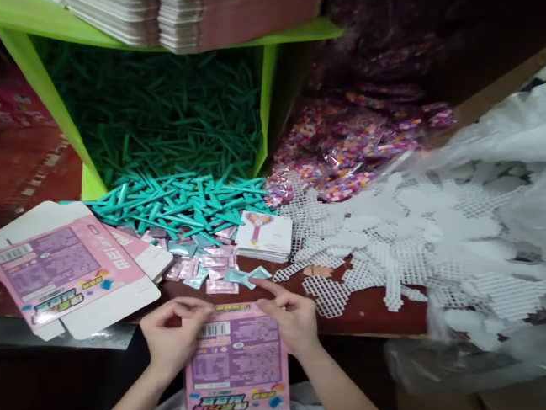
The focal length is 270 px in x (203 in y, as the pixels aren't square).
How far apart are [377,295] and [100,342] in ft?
3.268

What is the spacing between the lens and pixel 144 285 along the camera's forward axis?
37.8cm

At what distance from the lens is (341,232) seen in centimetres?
52.9

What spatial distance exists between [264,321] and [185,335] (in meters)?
0.100

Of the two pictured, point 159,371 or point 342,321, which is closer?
point 159,371

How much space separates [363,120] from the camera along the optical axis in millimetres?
661

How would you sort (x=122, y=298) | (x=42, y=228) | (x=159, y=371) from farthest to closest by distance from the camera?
(x=42, y=228) > (x=122, y=298) > (x=159, y=371)

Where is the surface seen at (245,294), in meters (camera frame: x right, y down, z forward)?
(-0.048, 0.203, 0.438)

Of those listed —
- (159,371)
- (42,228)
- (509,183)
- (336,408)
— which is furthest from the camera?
(509,183)

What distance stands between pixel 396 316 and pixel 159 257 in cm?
43.4

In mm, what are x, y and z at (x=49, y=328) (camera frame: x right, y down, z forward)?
(-306, 223, 311)

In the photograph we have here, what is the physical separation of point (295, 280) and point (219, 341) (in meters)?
0.205

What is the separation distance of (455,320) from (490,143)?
396 mm

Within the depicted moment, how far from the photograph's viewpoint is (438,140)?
0.628 meters

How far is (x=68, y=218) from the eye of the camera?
0.422 m

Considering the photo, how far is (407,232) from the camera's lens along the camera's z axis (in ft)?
1.704

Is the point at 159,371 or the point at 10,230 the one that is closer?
the point at 159,371

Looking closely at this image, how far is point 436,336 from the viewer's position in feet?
1.529

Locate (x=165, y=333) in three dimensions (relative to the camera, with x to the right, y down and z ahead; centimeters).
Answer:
(-12.1, 19.1, 27.0)

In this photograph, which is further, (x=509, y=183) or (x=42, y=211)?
(x=509, y=183)

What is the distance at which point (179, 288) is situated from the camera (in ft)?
1.400

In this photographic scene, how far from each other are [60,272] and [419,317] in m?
0.612

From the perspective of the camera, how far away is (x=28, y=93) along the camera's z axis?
1.782ft
